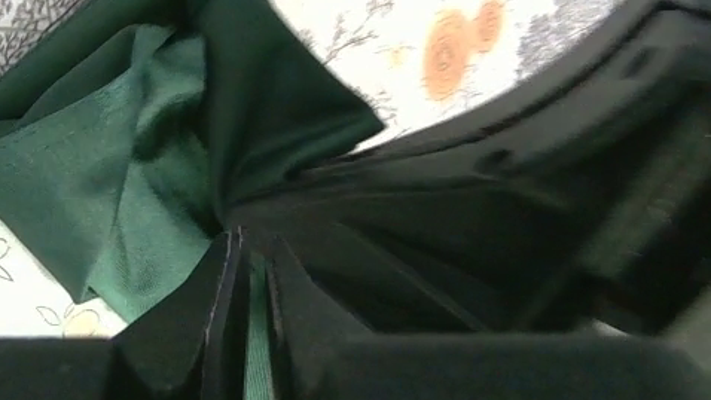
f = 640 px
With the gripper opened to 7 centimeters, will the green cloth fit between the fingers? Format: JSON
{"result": false}

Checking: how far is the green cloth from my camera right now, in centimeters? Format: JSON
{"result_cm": 17.3}

